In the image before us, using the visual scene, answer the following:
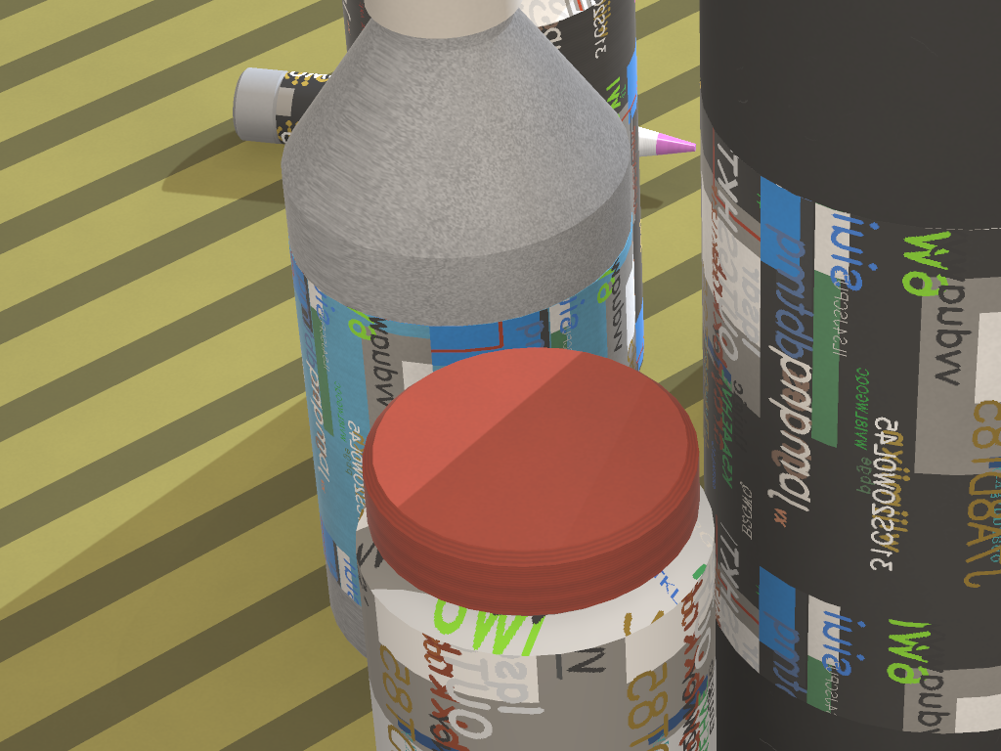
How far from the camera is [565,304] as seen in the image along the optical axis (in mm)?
593

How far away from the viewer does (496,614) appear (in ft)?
1.736

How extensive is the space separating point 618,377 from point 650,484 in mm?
30

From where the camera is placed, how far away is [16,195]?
0.797 meters

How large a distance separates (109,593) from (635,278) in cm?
13.7

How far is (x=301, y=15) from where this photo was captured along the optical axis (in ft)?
2.815

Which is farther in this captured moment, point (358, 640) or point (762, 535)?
point (358, 640)

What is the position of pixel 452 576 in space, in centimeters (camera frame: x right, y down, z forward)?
(-0.8, 3.4, 52.4)

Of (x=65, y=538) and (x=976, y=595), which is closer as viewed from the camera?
(x=976, y=595)

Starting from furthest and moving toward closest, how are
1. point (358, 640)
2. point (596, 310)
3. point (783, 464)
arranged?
point (358, 640) > point (596, 310) > point (783, 464)

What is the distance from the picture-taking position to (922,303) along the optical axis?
515 mm

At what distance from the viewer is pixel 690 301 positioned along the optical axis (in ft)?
2.454

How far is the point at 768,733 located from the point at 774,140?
138 mm

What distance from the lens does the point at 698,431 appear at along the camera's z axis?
0.710 metres

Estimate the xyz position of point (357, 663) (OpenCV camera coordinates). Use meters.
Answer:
(-0.030, 0.061, 0.656)

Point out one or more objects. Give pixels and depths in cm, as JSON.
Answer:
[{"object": "jar", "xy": [538, 561], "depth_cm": 51.8}]

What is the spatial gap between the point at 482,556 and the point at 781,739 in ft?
0.336

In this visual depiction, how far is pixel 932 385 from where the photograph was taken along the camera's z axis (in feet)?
1.723
